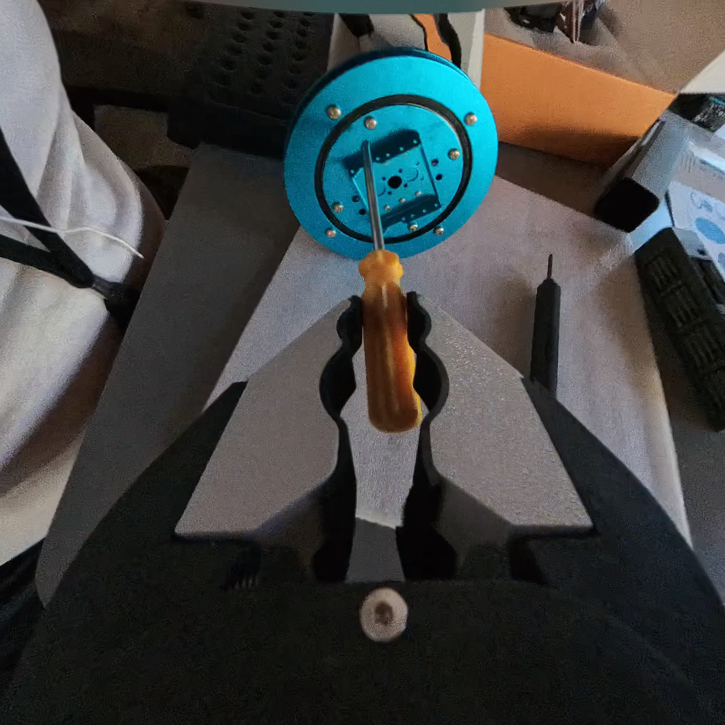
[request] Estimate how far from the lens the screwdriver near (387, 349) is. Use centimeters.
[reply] From the viewpoint of this photo, the screwdriver near (387, 349) is 13.5 cm away.
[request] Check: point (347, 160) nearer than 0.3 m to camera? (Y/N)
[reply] Y
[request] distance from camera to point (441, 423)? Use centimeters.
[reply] In camera coordinates, point (441, 423) has a depth of 8.3 cm.
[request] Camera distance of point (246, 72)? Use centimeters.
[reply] The z-distance from the camera to point (246, 72) is 30.3 cm.
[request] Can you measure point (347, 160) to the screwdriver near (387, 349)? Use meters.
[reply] As the crow flies, point (347, 160) to the screwdriver near (387, 349) is 0.123 m.
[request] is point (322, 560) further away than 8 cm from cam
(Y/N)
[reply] Y
